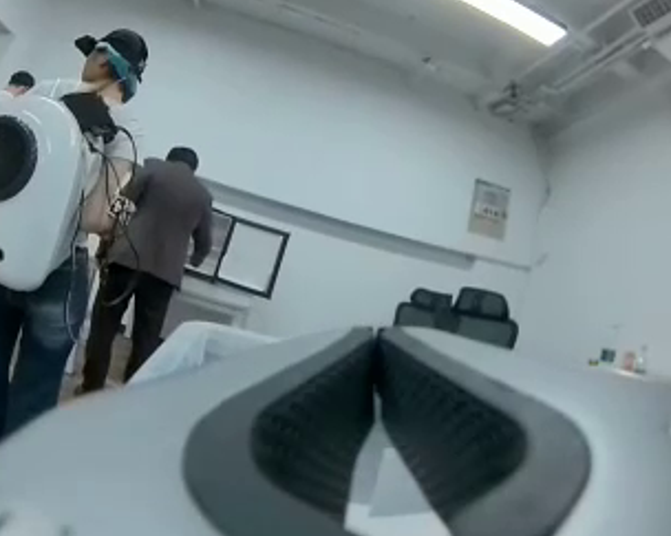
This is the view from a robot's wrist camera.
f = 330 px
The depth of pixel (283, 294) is 2.94 metres.
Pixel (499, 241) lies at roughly 3.15 metres from the camera.
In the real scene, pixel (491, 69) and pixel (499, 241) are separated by 1.72 metres, point to point.
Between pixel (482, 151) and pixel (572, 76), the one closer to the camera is pixel (572, 76).
